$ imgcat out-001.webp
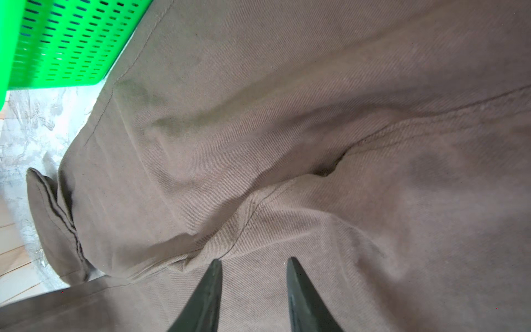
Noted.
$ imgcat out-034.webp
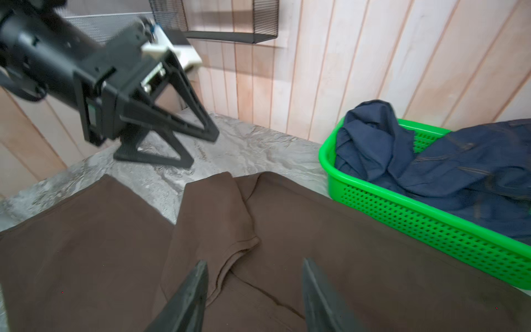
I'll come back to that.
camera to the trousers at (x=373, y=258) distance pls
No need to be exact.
Its depth is about 30 cm.

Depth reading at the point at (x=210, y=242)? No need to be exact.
I'd say 32 cm.

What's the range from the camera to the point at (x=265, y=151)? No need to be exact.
I'd estimate 54 cm.

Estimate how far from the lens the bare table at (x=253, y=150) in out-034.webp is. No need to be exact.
The depth is 54 cm.

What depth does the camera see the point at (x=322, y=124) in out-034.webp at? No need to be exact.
Estimated at 55 cm.

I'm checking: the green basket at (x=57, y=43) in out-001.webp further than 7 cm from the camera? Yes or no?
Yes.

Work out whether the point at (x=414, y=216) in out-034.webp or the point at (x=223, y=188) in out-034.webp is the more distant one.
The point at (x=223, y=188) in out-034.webp lies farther out.

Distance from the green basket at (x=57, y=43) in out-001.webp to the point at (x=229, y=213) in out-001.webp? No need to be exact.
The distance is about 20 cm.

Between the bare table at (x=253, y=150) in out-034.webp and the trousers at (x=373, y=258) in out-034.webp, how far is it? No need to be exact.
About 36 cm apart.

